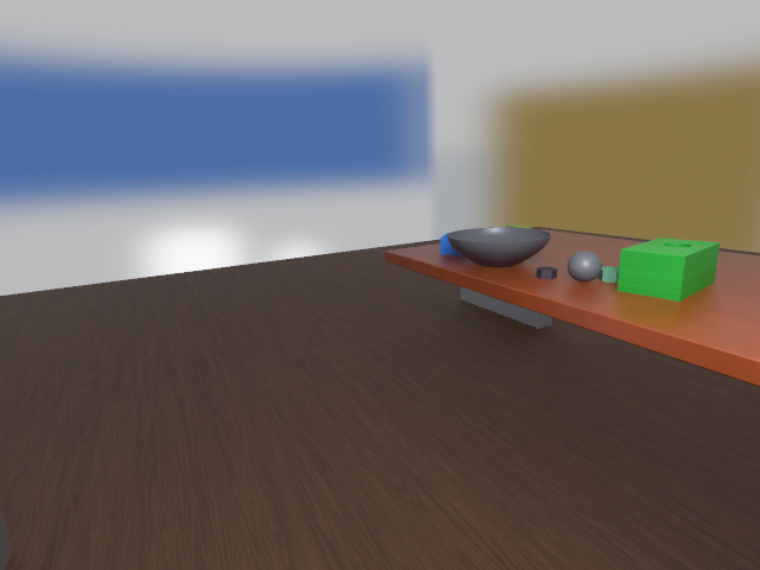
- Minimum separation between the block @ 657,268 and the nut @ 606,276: 0.019 m
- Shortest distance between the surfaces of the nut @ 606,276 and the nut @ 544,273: 0.071 m
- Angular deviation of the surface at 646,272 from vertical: 0°
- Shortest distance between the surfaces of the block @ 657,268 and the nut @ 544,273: 0.119 m
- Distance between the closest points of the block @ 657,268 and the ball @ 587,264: 0.041 m
